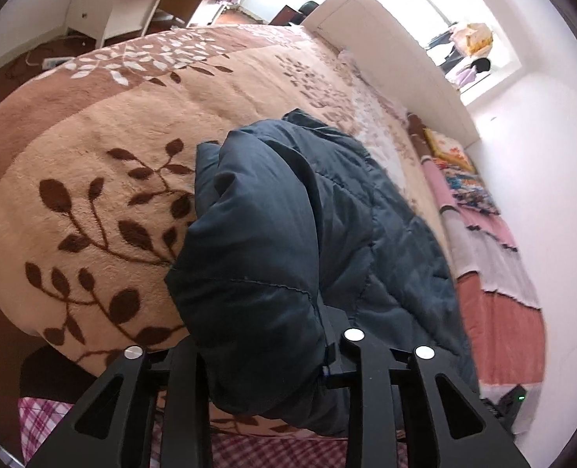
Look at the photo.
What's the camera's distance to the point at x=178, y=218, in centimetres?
Approximately 17.0 cm
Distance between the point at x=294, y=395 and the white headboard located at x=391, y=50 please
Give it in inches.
Approximately 81.2 in
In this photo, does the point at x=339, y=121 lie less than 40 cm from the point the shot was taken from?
No
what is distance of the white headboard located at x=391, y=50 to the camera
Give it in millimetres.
Approximately 1294 mm
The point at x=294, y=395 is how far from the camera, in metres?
Approximately 0.072 m
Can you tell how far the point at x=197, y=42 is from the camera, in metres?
Approximately 0.326 m
